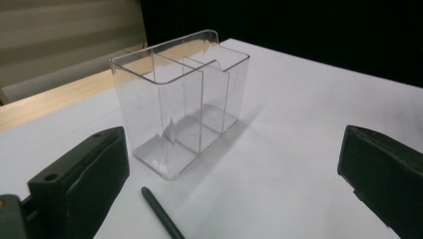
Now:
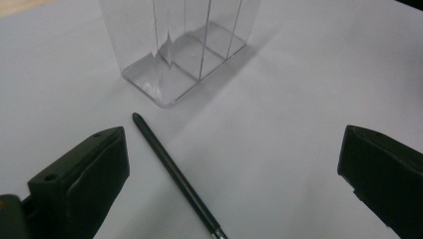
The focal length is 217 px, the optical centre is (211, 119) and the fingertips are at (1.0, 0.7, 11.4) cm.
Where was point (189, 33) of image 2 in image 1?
[189, 115]
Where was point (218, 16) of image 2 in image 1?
[213, 99]
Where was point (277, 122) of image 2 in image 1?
[273, 185]
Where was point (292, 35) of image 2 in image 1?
[277, 108]
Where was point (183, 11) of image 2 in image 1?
[182, 100]
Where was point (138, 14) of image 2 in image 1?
[148, 106]
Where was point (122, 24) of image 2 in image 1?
[135, 114]
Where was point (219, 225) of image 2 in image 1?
out of view
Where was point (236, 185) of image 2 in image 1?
out of view
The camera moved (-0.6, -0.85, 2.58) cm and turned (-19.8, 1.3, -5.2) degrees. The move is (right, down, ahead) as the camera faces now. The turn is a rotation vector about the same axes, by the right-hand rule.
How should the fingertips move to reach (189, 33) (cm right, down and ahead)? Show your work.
Match in image 1: (189, 115)
Lens distortion: small
With the camera's turn undone = (189, 115) rotated by (19.8, -1.3, 5.2) degrees = (186, 34)
Parallax in x = 186 - 189 = -3 px, too small to triangulate
Estimated depth: about 14.0 cm
Right of the camera = (x - centre x) * depth / focal length = (189 - 211) * 14.0 / 217 = -1.4 cm
Down from the camera = (y - centre y) * depth / focal length = (33 - 119) * 14.0 / 217 = -5.5 cm
From the fingertips = (right, down, depth) - fingertips = (-1.4, -5.5, 14.0) - (1.0, 0.7, 11.4) = (-2.4, -6.2, 2.6) cm
If I closed now, would that point be between the fingertips? no
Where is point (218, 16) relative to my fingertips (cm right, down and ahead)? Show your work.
Match in image 1: (213, 99)
Lens distortion: small
With the camera's turn undone = (213, 99) rotated by (19.8, -1.3, 5.2) degrees = (214, 18)
Parallax in x = 214 - 218 = -4 px, too small to triangulate
Estimated depth: about 15.6 cm
Right of the camera = (x - centre x) * depth / focal length = (218 - 211) * 15.6 / 217 = 0.5 cm
Down from the camera = (y - centre y) * depth / focal length = (16 - 119) * 15.6 / 217 = -7.4 cm
From the fingertips = (right, down, depth) - fingertips = (0.5, -7.4, 15.6) - (1.0, 0.7, 11.4) = (-0.5, -8.1, 4.2) cm
If I closed now, would that point be between the fingertips? no
